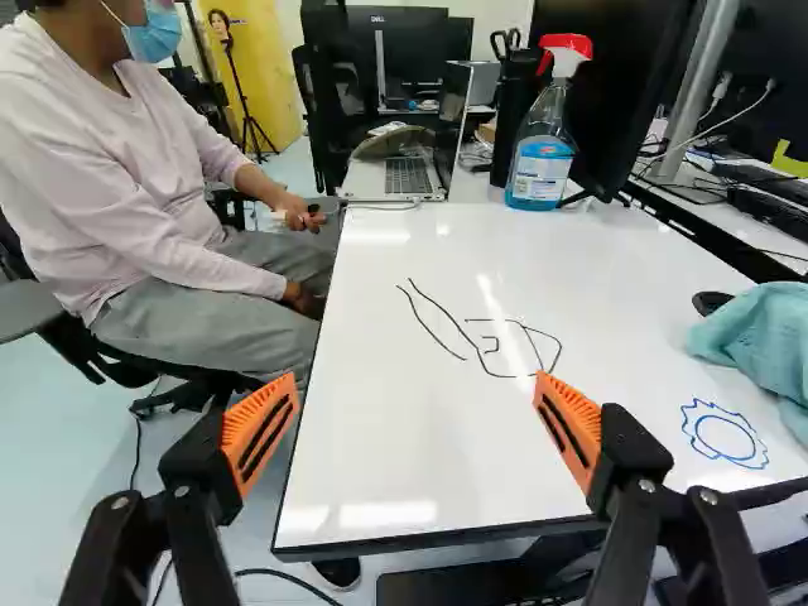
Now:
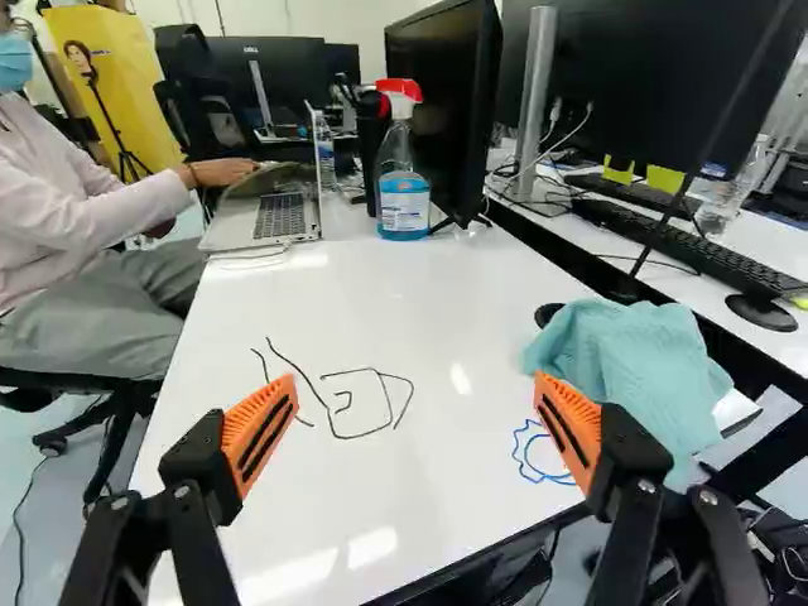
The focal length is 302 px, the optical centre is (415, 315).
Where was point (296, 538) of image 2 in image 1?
[464, 450]
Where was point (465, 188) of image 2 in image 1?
[620, 156]
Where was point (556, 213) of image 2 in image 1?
[707, 201]
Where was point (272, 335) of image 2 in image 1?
[413, 277]
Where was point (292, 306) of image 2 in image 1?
[428, 255]
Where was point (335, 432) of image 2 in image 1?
[487, 369]
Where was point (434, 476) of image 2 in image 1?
hidden
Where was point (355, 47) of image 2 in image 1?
[470, 21]
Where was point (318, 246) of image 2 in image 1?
[445, 207]
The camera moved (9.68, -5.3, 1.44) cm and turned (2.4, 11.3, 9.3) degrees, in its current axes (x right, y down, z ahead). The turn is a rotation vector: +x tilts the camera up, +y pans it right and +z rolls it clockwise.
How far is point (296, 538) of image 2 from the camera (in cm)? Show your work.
Same point in image 1: (464, 450)
Lens distortion: small
With the camera's turn undone = (464, 450) rotated by (-2.4, -11.3, -9.3) degrees = (427, 458)
Disparity in x = 427 − 296 = 131 px
Pixels from centre = 427 − 415 = 12 px
Depth = (focal length × move right − pixels from centre × move ahead) ÷ disparity = (302 × 9.68 − 12 × 1.44) ÷ 131 = (2923.36 − 17.28) ÷ 131 = 2906.08 ÷ 131 = 22.2 cm
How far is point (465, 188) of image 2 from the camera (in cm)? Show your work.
Same point in image 1: (620, 156)
Lens distortion: small
With the camera's turn undone = (620, 156) rotated by (-2.4, -11.3, -9.3) degrees = (516, 163)
Disparity in x = 516 − 465 = 51 px
Pixels from centre = 516 − 415 = 101 px
Depth = (focal length × move right − pixels from centre × move ahead) ÷ disparity = (302 × 9.68 − 101 × 1.44) ÷ 51 = (2923.36 − 145.44) ÷ 51 = 2777.92 ÷ 51 = 54.5 cm
